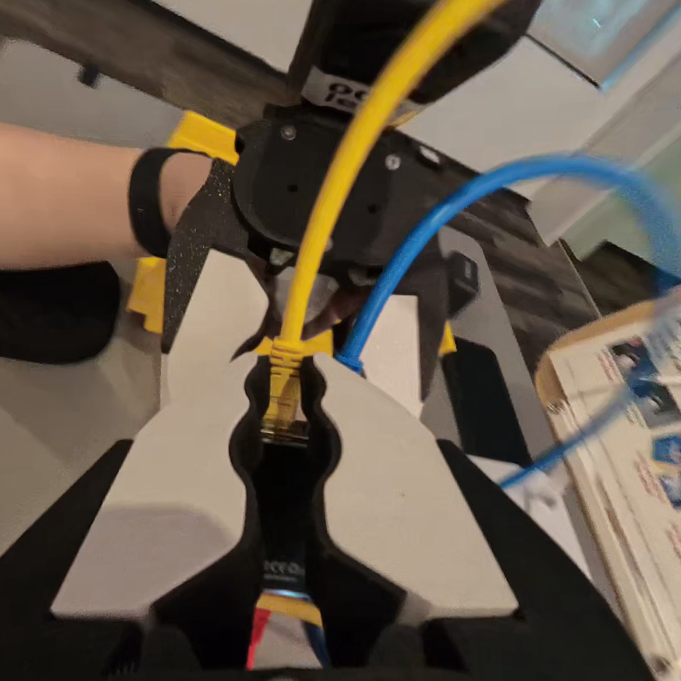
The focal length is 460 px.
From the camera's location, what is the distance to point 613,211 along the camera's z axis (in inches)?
135.24

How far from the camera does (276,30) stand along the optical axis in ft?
8.42

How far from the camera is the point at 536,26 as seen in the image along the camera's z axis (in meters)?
2.83

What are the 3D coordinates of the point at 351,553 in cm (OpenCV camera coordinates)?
(0.1, 3.3, 6.8)

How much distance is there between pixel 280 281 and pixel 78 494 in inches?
4.93

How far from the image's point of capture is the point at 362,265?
0.569 feet

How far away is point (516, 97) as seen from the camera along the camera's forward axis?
10.008 ft

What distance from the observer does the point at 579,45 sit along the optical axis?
2.95 m

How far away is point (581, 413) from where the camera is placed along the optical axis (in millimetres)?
406

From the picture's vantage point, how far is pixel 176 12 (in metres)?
2.44

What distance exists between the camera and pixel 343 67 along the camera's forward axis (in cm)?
13.7

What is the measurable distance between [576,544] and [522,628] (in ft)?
1.86

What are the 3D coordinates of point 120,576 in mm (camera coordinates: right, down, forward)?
(-33, 35, 61)

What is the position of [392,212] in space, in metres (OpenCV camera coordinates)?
(0.017, -0.046, 0.178)
